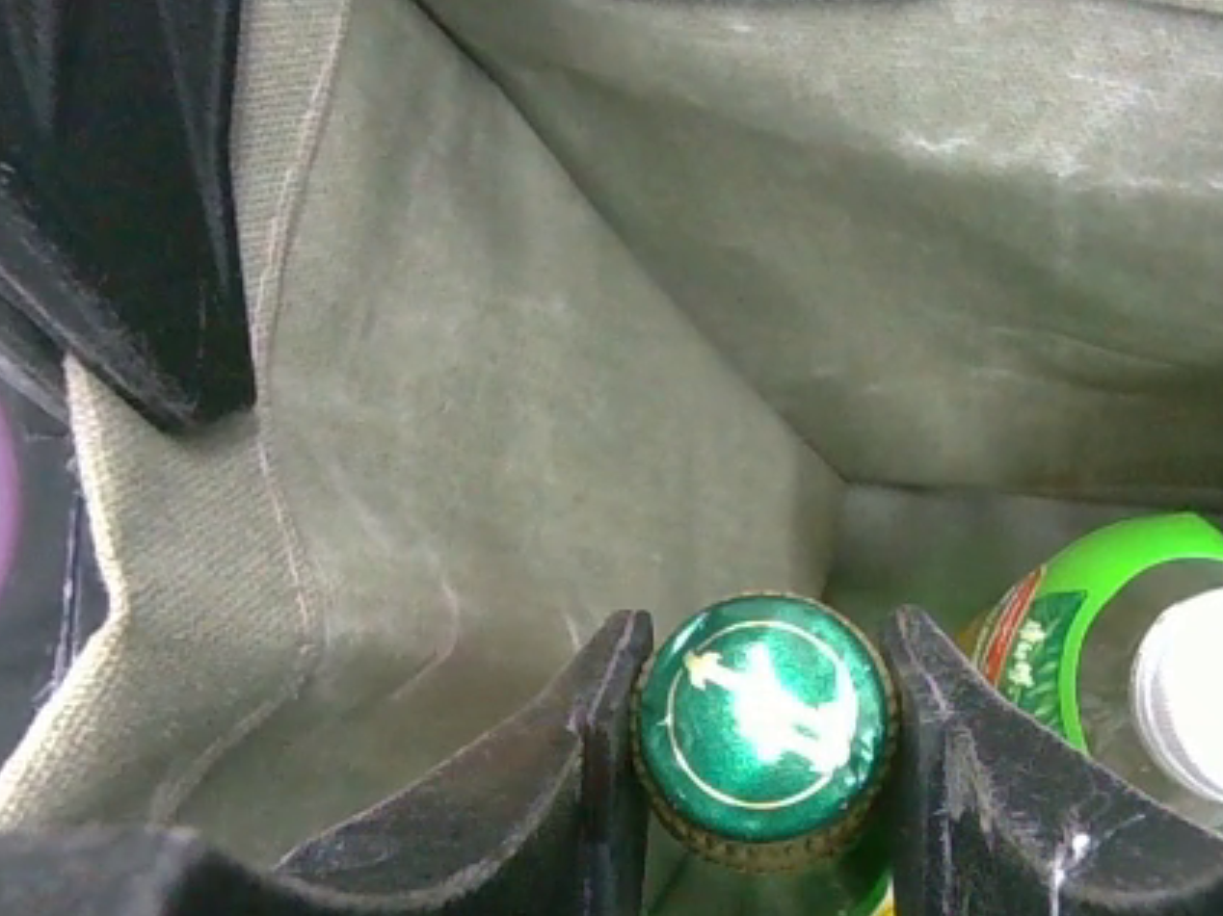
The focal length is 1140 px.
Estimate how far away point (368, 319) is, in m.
0.149
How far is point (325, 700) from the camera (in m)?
0.138
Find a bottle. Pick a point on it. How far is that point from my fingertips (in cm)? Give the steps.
Where the fingertips would meet: at (767, 630), depth ≈ 15.0 cm
Bottle: at (767, 723), depth ≈ 10.9 cm
Ahead = object depth − fingertip depth = 10.9 − 15.0 = -4.1 cm
Right of the fingertips ≈ 0.0 cm
Down from the fingertips ≈ 0.5 cm
Distance = √(ahead² + right² + down²) = √((-4.1)² + 0.0² + 0.5²) = 4.1 cm
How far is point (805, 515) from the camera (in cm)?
32.3
